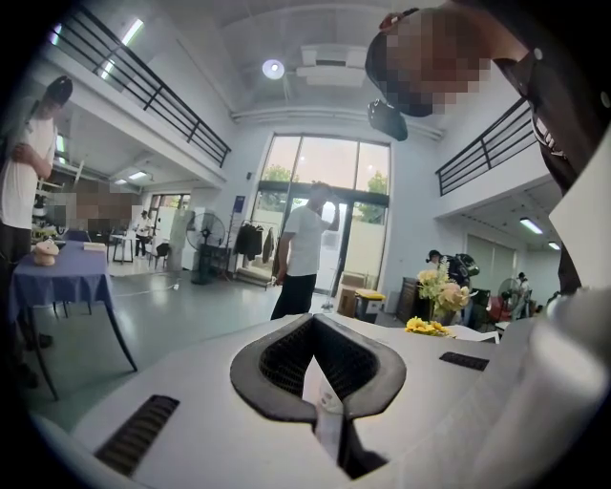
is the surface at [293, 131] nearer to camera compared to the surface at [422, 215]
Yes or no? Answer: No.
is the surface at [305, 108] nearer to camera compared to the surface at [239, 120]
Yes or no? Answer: Yes.
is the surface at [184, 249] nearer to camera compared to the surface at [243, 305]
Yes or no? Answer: No.
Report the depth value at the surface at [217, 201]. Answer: 3.45 m.
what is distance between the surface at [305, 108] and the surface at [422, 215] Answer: 3.90 m.
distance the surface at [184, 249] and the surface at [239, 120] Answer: 4.02 m.
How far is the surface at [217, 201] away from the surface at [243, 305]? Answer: 2.91 m.
